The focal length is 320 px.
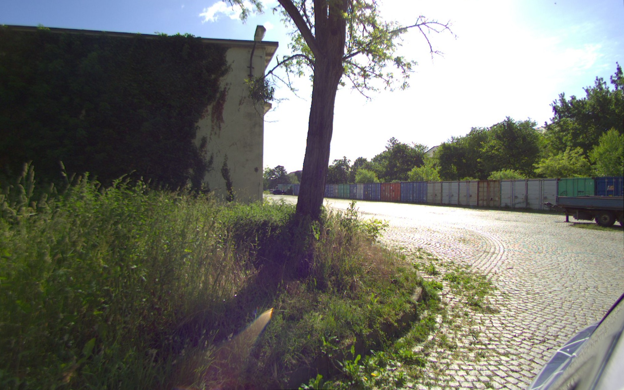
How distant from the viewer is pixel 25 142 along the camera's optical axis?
7883mm

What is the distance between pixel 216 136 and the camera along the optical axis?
31.5 ft

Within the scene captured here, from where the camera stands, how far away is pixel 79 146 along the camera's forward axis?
829 cm

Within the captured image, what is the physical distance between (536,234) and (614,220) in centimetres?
761

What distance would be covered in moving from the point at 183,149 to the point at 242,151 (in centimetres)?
168

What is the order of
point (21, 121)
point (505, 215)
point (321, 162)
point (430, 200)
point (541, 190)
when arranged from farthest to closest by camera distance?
1. point (430, 200)
2. point (541, 190)
3. point (505, 215)
4. point (21, 121)
5. point (321, 162)

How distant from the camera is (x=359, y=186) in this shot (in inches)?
2123

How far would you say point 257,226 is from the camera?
17.2 ft

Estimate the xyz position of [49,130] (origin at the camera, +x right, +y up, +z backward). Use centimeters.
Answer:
(-656, 150, -820)

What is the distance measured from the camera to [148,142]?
8955 millimetres

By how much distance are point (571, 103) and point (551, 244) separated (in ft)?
138

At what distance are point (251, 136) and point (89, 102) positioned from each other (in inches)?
168

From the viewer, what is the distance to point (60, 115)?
26.7ft

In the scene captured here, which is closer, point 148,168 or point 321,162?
point 321,162

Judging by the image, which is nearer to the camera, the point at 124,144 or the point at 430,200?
the point at 124,144

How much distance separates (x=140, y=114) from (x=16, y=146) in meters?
2.97

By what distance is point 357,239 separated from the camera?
635cm

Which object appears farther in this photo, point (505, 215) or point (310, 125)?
point (505, 215)

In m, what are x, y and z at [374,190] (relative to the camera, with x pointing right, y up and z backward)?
(10.22, 0.16, -49.53)

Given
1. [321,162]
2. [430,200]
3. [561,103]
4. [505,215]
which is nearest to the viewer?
[321,162]

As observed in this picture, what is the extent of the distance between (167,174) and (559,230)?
14.3 m

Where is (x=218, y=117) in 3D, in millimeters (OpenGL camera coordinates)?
(-2650, 2126, -9606)

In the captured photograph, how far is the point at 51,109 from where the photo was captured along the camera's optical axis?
308 inches
